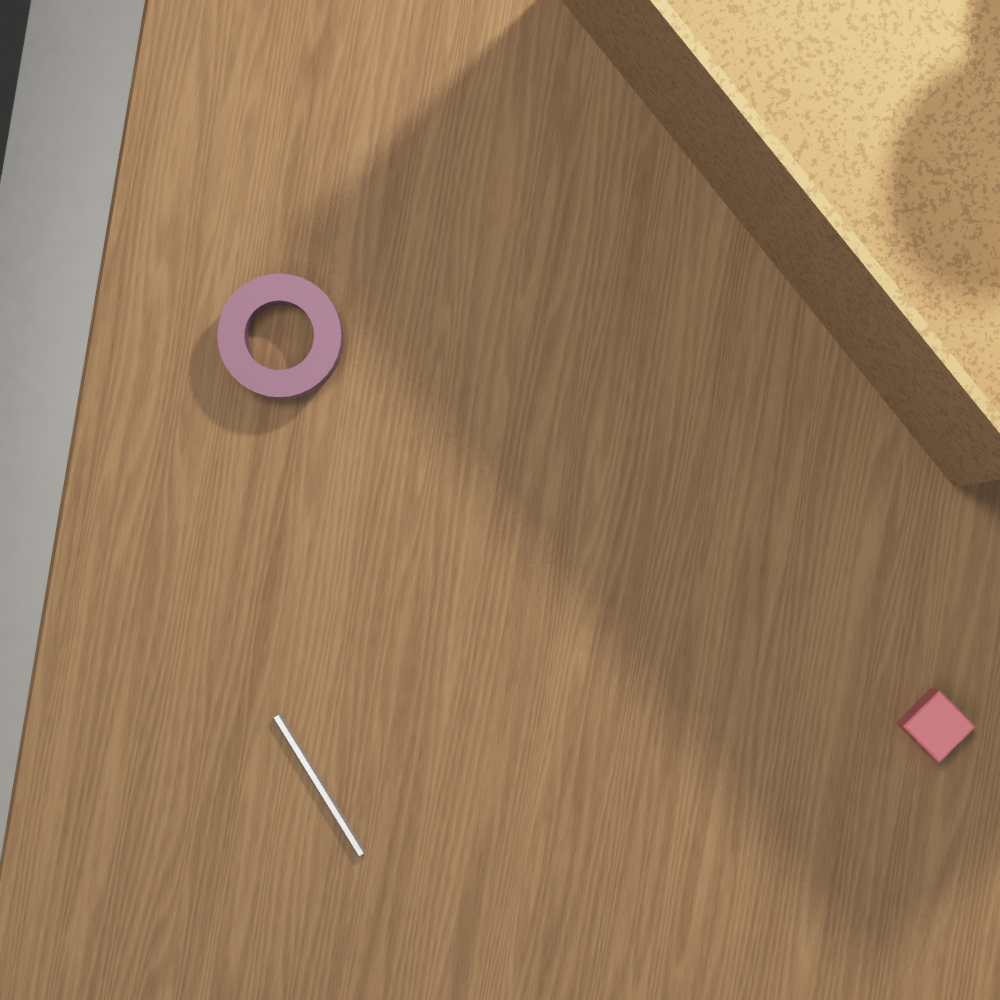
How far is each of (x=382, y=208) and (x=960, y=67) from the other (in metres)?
0.277

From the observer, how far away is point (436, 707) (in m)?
1.145

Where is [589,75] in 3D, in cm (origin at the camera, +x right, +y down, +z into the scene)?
(4.2, -19.8, 115.2)

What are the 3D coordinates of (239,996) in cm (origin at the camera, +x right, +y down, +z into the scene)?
(-12.1, 23.0, 114.2)

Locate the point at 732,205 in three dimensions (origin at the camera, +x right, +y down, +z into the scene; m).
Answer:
(0.107, -0.136, 1.138)

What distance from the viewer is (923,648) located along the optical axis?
114.6cm

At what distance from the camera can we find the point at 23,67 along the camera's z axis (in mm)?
2087

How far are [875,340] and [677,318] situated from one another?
11.6 centimetres

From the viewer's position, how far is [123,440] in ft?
3.767

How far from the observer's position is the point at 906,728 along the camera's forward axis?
3.680 ft

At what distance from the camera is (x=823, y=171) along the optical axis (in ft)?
3.767

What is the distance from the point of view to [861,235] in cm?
114.7

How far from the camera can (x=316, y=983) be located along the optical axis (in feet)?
3.746

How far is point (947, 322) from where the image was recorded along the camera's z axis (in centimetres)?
114.6

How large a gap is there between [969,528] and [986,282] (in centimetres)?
11.5

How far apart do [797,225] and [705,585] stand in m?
0.191

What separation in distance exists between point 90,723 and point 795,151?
1.384ft

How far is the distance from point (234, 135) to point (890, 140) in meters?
0.306
